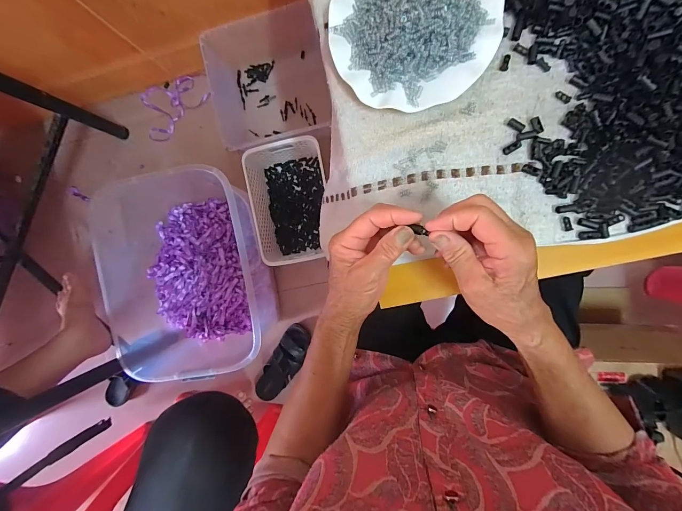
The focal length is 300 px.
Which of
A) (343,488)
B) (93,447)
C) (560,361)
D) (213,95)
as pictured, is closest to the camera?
(343,488)

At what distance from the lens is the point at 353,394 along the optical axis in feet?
1.367

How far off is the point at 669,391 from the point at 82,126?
1592mm

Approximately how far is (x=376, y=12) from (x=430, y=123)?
13.0cm

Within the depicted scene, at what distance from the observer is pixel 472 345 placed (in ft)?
1.318

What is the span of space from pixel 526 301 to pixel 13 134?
1438 mm

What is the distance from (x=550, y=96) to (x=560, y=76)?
2.4 centimetres

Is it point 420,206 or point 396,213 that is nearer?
point 396,213

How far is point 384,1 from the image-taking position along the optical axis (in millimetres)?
318

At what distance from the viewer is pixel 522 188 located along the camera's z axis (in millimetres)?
344

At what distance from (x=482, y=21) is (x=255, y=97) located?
0.707 metres

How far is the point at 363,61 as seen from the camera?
0.342 metres

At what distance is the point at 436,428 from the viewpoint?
0.983ft

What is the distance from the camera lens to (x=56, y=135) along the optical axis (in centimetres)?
75.1

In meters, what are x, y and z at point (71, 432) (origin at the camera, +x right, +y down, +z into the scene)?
(-0.766, 0.505, 0.852)

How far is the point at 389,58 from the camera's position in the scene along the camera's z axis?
33.1cm

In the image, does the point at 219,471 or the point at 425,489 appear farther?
the point at 219,471

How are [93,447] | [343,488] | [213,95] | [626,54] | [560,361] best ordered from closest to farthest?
1. [343,488]
2. [560,361]
3. [626,54]
4. [213,95]
5. [93,447]

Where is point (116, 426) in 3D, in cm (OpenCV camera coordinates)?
(-67.7, 51.9, 90.4)

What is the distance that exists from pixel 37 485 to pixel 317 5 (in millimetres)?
1141

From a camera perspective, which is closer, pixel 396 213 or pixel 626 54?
pixel 396 213

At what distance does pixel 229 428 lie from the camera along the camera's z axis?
444 millimetres

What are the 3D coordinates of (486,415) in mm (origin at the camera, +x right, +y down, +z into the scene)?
(152, 166, 310)
